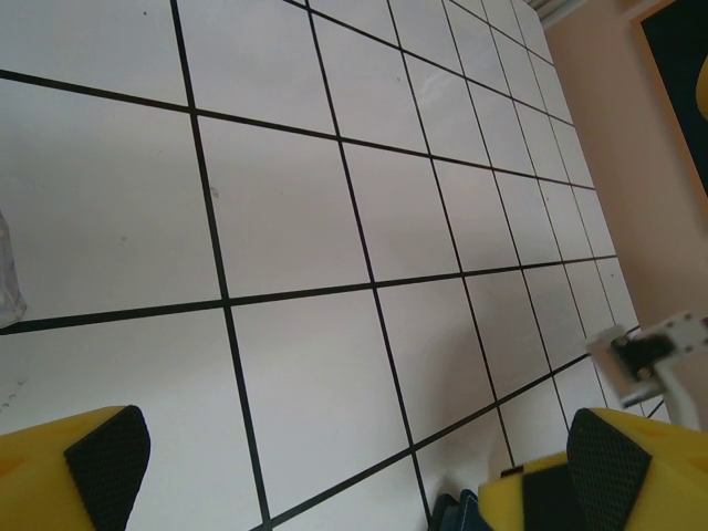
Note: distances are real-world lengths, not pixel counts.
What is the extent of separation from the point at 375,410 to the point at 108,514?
17.9 centimetres

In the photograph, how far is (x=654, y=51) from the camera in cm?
62.2

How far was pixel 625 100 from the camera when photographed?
2.119 ft

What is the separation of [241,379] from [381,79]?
0.834 feet

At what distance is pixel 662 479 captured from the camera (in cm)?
6.7

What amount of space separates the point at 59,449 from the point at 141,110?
17.5 centimetres

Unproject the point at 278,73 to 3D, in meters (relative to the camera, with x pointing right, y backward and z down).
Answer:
(-0.046, -0.269, -0.120)

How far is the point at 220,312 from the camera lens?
0.202m

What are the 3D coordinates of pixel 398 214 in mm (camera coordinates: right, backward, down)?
(33, -310, -38)

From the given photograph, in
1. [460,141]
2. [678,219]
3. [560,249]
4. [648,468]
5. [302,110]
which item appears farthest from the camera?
[678,219]

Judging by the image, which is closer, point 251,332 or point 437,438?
point 251,332

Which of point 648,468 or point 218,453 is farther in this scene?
point 218,453

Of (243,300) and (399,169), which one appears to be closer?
(243,300)

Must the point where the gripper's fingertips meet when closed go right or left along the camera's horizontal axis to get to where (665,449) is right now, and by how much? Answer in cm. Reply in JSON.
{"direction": "right", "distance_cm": 4.9}

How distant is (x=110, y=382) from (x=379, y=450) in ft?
0.472

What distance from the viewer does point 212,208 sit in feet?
0.703

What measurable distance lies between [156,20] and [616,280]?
0.600 meters

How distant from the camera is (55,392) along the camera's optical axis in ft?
0.503

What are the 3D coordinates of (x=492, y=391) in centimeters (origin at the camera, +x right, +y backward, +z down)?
(10.6, -32.8, 9.2)

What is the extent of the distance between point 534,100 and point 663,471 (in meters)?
0.583

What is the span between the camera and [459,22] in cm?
47.0

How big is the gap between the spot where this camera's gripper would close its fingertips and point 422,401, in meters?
0.192

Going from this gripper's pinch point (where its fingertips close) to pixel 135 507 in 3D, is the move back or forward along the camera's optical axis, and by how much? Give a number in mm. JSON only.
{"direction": "forward", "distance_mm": 66}

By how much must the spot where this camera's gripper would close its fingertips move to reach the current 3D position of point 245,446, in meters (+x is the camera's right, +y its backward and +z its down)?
(-0.049, -0.099, 0.045)

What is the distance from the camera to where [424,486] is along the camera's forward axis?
0.256 meters

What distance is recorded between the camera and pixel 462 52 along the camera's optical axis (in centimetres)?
45.6

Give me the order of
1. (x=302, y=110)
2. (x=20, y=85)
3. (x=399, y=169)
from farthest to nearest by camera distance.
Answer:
(x=399, y=169) > (x=302, y=110) > (x=20, y=85)
